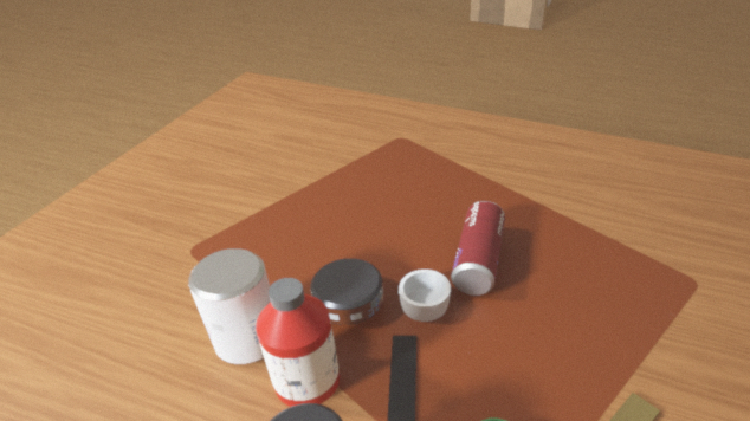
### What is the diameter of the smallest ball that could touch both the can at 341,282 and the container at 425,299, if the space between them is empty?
2.0 cm.

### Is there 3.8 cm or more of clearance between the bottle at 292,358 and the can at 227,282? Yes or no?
No.

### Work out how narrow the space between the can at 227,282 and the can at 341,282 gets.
4.4 cm.

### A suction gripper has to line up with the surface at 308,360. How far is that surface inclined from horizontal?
90°.

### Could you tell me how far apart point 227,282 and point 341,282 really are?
14.2 cm.

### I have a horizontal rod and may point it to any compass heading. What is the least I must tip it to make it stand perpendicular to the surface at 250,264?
90°.

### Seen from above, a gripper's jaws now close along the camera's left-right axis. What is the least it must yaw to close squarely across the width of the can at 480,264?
19°.

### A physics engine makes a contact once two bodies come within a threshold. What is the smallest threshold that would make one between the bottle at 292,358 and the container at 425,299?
10.1 cm.

